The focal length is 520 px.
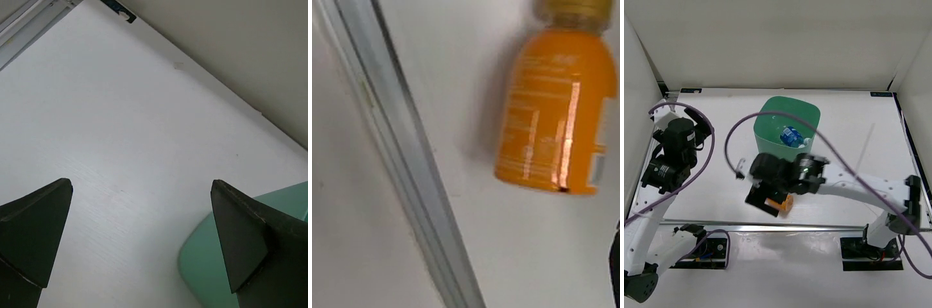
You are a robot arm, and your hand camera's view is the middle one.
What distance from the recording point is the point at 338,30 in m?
0.31

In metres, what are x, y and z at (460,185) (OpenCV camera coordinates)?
(-0.004, 0.021, 0.350)

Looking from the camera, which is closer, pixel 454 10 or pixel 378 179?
pixel 454 10

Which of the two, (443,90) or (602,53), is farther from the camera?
(443,90)

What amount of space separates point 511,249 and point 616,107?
12.3 cm

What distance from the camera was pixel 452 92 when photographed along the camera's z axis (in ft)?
1.07

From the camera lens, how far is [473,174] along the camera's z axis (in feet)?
1.14

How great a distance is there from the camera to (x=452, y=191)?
0.35m

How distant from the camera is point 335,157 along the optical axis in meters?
0.33

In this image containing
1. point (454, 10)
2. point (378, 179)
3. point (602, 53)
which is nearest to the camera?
point (602, 53)

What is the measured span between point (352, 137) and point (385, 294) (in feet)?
0.39

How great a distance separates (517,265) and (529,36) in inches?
6.40

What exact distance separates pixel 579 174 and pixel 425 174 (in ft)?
0.37

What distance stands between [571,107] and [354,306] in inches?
8.55

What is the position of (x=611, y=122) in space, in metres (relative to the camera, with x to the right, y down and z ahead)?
(0.096, -0.020, 0.340)

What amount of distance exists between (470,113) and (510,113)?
1.94 inches

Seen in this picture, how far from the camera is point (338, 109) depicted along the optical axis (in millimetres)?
322

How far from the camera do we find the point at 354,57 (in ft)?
1.04

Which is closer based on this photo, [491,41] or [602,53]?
[602,53]

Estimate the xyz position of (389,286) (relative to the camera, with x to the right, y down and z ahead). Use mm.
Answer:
(-55, 95, 367)

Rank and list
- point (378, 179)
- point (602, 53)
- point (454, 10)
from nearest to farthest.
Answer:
point (602, 53), point (454, 10), point (378, 179)

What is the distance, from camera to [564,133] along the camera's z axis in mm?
269

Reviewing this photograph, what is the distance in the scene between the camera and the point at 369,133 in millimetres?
330
